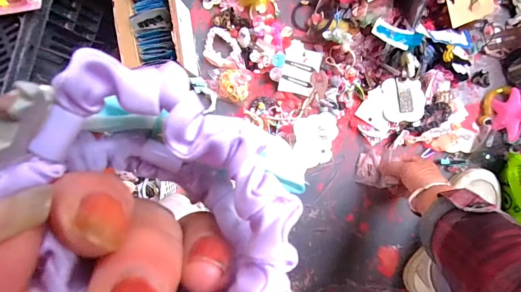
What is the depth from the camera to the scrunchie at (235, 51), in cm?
56.9
